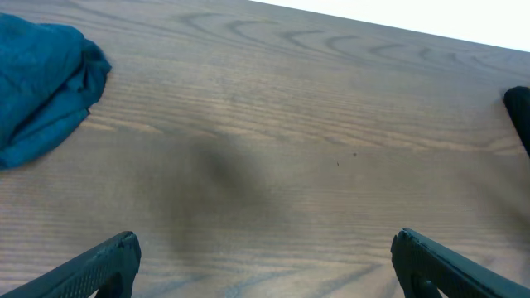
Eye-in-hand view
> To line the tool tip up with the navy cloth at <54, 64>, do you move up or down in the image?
up
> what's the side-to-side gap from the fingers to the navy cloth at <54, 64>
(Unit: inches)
left 9.2 inches
